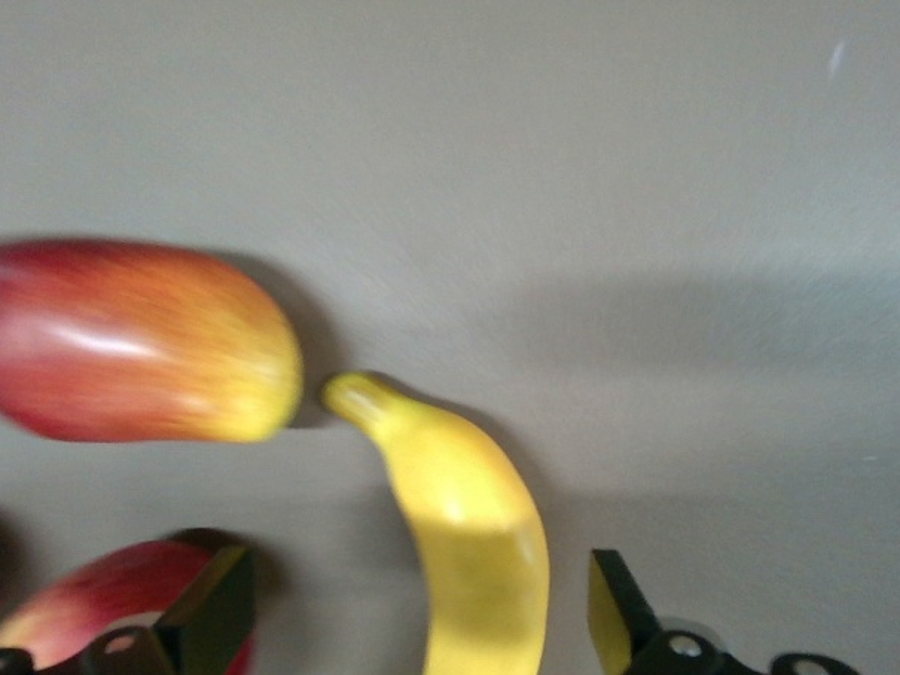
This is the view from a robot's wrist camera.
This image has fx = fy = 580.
<question>Lining up with the apple at pixel (103, 617) — what's the left/right and up/down move for the gripper? In m, please.</question>
<answer>left 0.090, down 0.010</answer>
<question>Lining up with the red-yellow mango at pixel (133, 342) — what's the left/right and up/down move for the gripper? In m, please.</question>
<answer>left 0.078, up 0.068</answer>
<question>Lining up with the banana at pixel (475, 549) — what's the left/right and up/down move for the gripper? In m, please.</question>
<answer>right 0.016, up 0.009</answer>
<question>Guess how far the apple at pixel (103, 617) is from the lens. In m, please. Just the number.</question>
<answer>0.163</answer>
